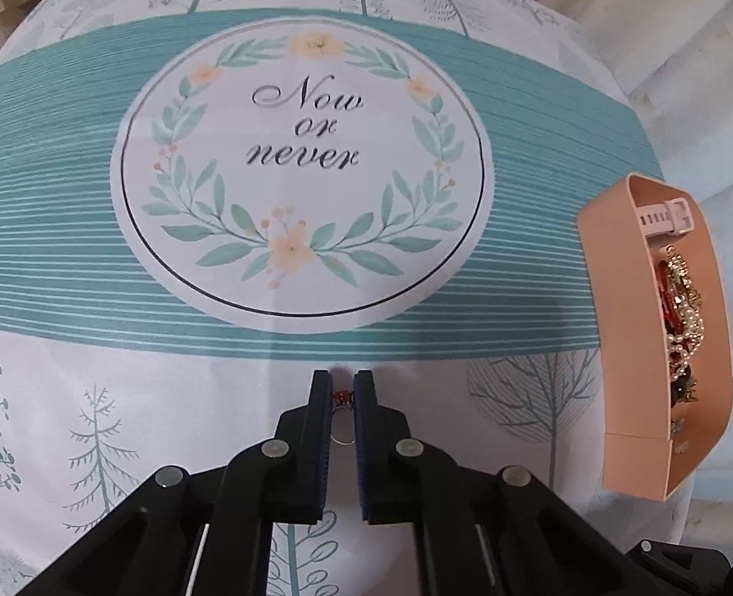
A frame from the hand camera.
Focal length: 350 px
Compare the spot at pixel (615,346) with the spot at pixel (437,33): which one is closer to the camera? -> the spot at pixel (615,346)
How far from the camera would you say the spot at pixel (300,551) is? -> 11.7 cm
The spot at pixel (314,154) is how far from the spot at pixel (402,322)? -> 8.9 cm
What's the length of the vector from the spot at pixel (437,33) to the spot at pixel (615,346)? -> 24.1 cm
Depth estimate for the spot at pixel (143,37), please. -> 15.1 cm
Depth to the spot at pixel (214,397), please. -> 12.5 cm
Give me the range from the camera to the spot at pixel (314,154). -> 15.5 cm
Depth estimate for the spot at pixel (402,322), please. -> 14.7 cm
